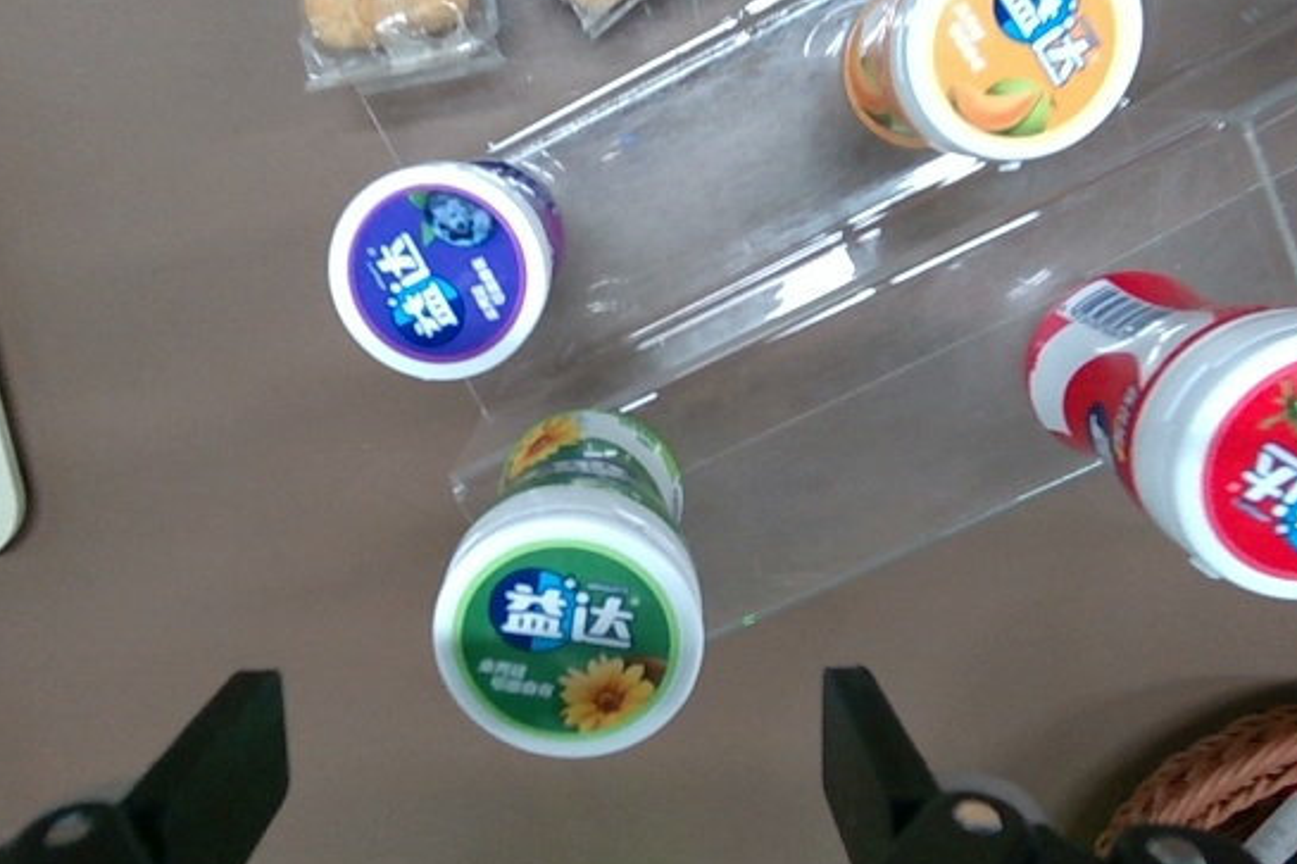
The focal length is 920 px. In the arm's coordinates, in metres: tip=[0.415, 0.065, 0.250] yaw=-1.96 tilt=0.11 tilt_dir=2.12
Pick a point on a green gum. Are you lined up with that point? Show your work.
Green gum: pixel (565, 620)
Spot straight below the gripper: (579, 604)
Offset right in the image ≈ -0.003 m
Offset up in the image ≈ -0.003 m
Image right, in the arm's axes = (cos(yaw), sin(yaw)) = (cos(-1.96), sin(-1.96)) = (-0.379, -0.925)
Image up, in the arm's axes = (-sin(yaw), cos(yaw)) = (0.925, -0.379)
Move = offset right × image right + offset up × image up = -0.003 × (-0.379, -0.925) + (-0.003) × (0.925, -0.379) = (-0.002, 0.004) m
Goal = tip + move = (0.415, 0.065) + (-0.002, 0.004) = (0.413, 0.069) m
Length of the move = √((-0.002)² + 0.004²) = 0.004 m
Lined up (within 0.02 m)? 0.004 < 0.02, so yes
